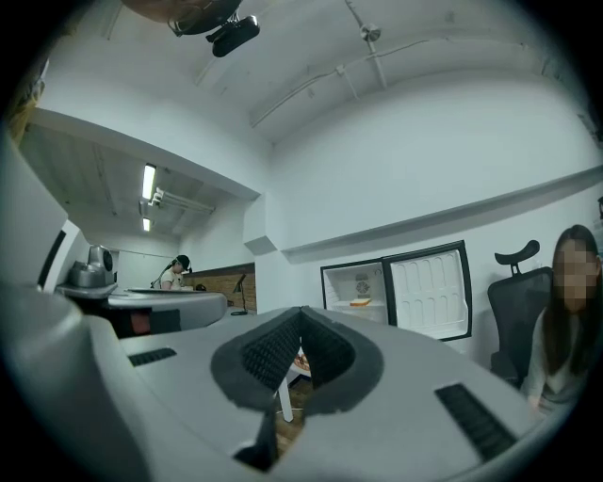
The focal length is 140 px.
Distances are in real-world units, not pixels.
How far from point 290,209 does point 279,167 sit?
67.5 centimetres

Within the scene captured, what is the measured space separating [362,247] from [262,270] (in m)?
1.040

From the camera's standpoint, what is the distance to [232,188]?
4.427 feet

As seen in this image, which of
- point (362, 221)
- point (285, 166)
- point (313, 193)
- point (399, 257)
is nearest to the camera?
point (399, 257)

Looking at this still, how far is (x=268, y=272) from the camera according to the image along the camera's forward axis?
4.725 feet

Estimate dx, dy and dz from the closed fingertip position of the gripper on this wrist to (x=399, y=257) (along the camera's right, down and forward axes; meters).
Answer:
(0.468, 0.031, 0.486)

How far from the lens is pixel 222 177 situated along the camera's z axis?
1171mm

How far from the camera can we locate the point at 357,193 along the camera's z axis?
1.059m

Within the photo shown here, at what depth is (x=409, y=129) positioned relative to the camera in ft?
2.791

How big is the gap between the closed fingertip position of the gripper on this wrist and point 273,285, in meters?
1.357

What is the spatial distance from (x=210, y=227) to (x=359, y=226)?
2.972 meters

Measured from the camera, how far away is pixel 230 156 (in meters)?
1.233

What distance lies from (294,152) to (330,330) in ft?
6.138

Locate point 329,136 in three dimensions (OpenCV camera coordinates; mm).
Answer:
(288, -1094, 1309)

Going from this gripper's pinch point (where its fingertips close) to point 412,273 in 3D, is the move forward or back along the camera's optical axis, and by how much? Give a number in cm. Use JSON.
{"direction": "forward", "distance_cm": 44.4}

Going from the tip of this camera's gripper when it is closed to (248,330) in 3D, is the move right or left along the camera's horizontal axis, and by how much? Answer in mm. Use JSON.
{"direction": "left", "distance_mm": 24}

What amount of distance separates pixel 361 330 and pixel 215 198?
3569 millimetres

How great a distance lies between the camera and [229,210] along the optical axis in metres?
2.348

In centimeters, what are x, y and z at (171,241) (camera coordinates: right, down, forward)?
(-508.8, 7.1, 442.1)

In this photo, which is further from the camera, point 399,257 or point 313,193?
point 313,193

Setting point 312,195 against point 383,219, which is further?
point 312,195

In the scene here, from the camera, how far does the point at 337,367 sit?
64 millimetres

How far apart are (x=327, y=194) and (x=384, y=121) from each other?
90.6cm

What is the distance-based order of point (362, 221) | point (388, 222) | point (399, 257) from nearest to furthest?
1. point (399, 257)
2. point (388, 222)
3. point (362, 221)

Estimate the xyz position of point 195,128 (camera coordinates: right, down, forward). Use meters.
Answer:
(-0.981, -1.025, 0.922)

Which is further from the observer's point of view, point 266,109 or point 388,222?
point 266,109

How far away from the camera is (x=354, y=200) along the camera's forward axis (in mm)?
1064
